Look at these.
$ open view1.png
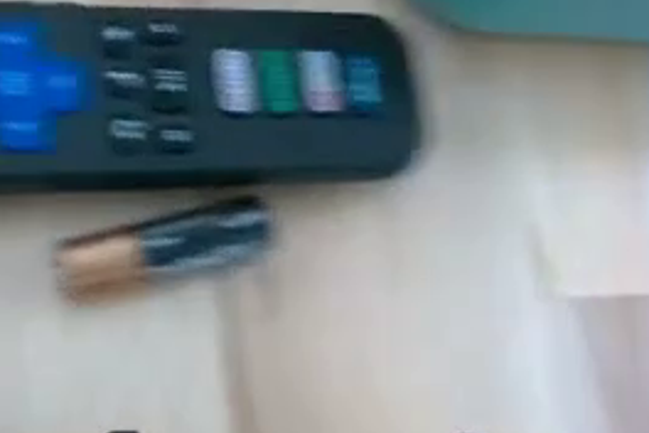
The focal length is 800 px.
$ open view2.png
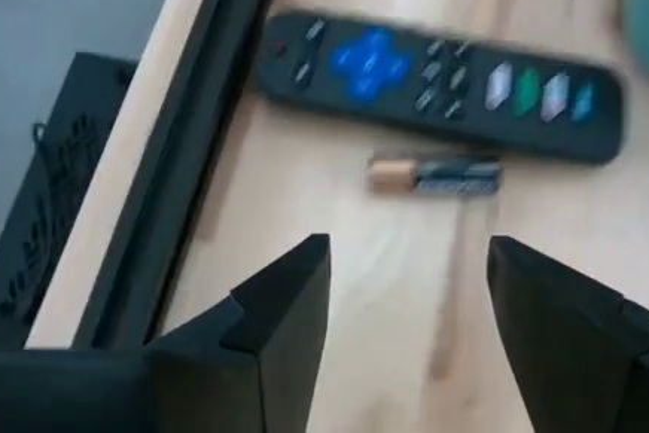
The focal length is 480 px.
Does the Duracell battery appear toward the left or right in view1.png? left
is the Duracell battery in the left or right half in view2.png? right
